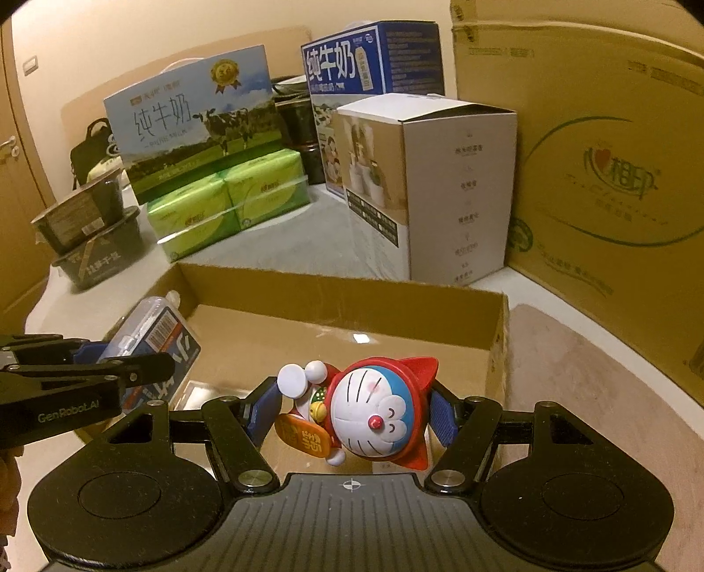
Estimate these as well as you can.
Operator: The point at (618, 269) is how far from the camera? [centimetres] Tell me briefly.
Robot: From the viewpoint of this photo, the point at (618, 269) is 22.2 cm away.
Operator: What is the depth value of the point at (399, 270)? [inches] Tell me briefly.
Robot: From the viewpoint of this photo, the point at (399, 270) is 12.1 in away.
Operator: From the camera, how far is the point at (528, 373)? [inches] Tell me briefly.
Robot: The point at (528, 373) sits 9.6 in from the camera.
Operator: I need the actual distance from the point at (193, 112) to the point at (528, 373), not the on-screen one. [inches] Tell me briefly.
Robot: The point at (528, 373) lies at a distance from the point at (193, 112) of about 22.1 in.
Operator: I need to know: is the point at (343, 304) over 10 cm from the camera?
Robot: yes
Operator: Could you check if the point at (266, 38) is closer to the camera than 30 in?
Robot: no
